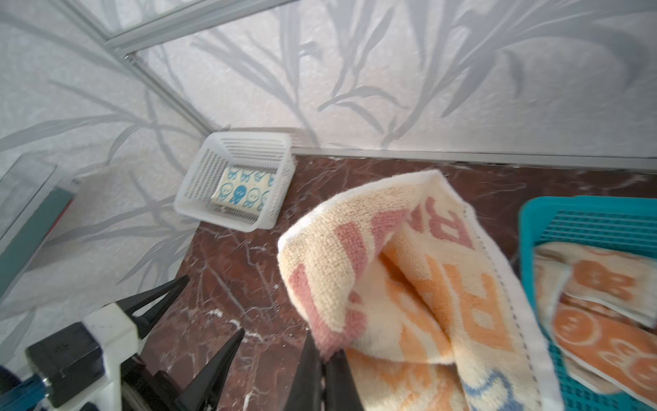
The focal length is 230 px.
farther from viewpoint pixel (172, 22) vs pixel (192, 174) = Pixel (192, 174)
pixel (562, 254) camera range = 37.0 centimeters
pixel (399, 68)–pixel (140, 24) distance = 55.9 centimeters
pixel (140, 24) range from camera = 50.2 centimeters
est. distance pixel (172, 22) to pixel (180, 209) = 43.0 centimeters
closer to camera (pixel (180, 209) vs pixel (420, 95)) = Pixel (420, 95)
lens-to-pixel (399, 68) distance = 41.8 centimeters
